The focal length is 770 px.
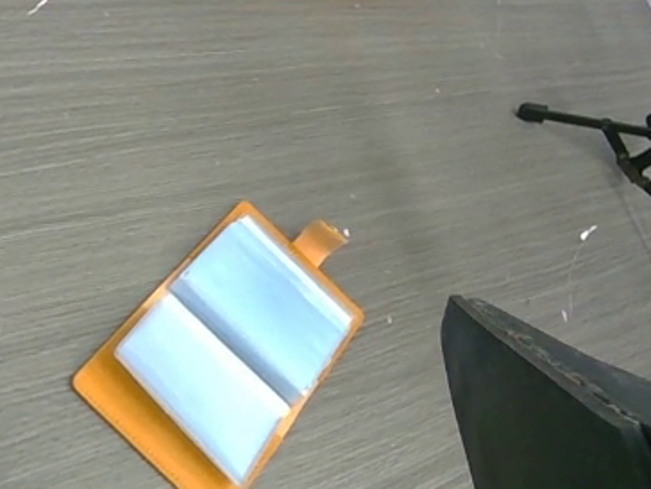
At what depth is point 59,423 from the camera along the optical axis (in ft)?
1.19

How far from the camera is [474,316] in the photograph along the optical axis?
13.5cm

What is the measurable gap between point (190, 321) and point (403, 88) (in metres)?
0.28

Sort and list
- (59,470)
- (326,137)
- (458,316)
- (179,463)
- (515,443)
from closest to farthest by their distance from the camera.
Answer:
(515,443) < (458,316) < (59,470) < (179,463) < (326,137)

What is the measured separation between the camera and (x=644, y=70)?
798 mm

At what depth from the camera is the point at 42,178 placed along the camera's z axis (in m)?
0.41

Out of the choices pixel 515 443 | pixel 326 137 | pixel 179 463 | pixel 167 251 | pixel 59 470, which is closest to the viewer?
pixel 515 443

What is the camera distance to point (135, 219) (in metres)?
0.43

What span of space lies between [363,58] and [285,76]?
3.12 inches

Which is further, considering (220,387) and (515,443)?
(220,387)

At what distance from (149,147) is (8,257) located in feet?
0.37

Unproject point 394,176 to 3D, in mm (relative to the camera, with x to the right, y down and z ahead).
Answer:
(46, -48, 553)

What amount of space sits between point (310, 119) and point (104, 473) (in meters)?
0.28

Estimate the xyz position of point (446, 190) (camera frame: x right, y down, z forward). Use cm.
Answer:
(8.5, -3.9, 57.4)

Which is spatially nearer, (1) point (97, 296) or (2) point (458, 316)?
(2) point (458, 316)

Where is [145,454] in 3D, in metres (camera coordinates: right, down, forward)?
(-0.090, 0.104, 0.378)

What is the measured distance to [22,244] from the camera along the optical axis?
388 millimetres

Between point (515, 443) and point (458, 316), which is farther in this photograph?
point (458, 316)

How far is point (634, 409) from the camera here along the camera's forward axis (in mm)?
92

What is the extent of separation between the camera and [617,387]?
0.327ft

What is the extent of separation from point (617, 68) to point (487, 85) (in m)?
0.19

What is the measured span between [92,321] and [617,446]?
0.34m

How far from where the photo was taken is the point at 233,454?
0.39 metres
